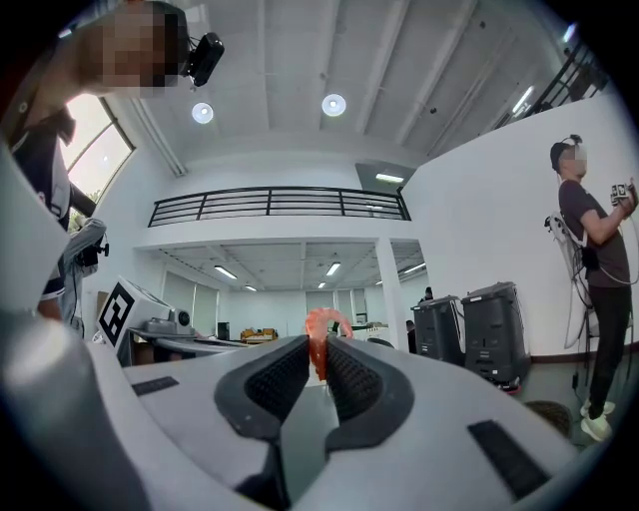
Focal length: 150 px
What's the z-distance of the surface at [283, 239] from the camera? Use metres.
about 2.43 m
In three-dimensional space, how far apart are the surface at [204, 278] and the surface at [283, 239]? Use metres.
about 4.24 m
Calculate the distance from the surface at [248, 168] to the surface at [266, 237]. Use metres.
about 2.25 m
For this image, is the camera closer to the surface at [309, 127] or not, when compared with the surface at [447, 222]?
no
